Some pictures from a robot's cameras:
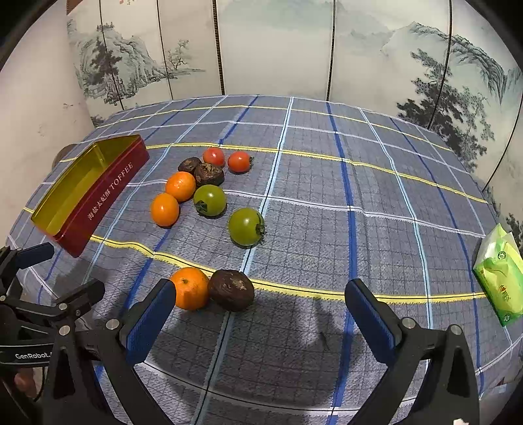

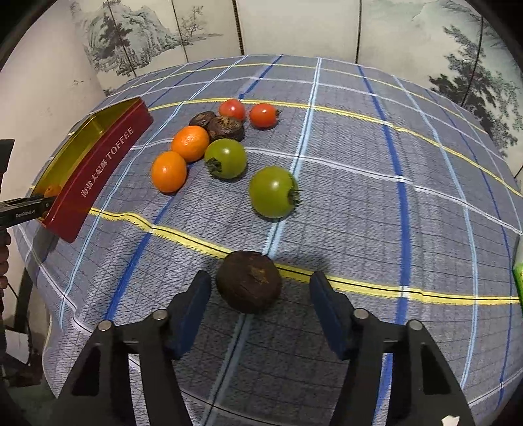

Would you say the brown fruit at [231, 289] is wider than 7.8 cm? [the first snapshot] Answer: nope
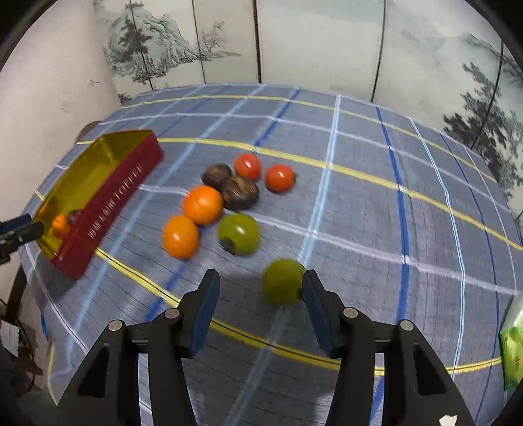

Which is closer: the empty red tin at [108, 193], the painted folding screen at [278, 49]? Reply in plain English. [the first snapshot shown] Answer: The nearer one is the empty red tin.
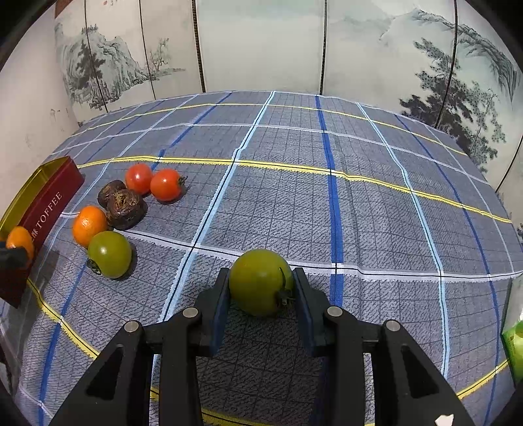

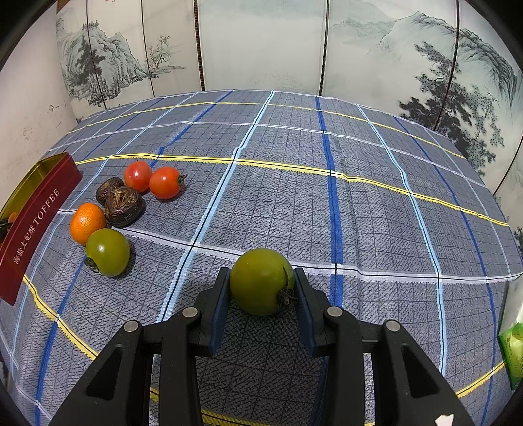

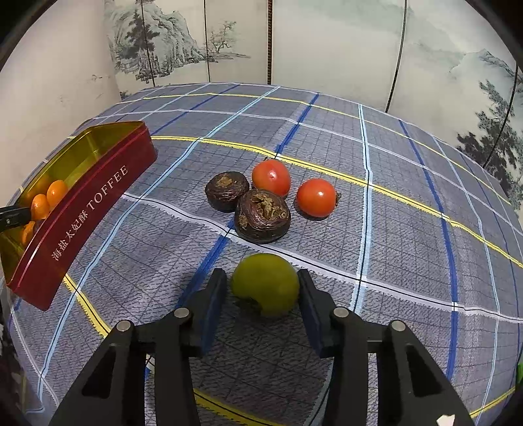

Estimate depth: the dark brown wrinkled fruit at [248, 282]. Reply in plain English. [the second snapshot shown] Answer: Approximately 10.4 cm.
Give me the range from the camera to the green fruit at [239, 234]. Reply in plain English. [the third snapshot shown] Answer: I'd estimate 15.9 cm.
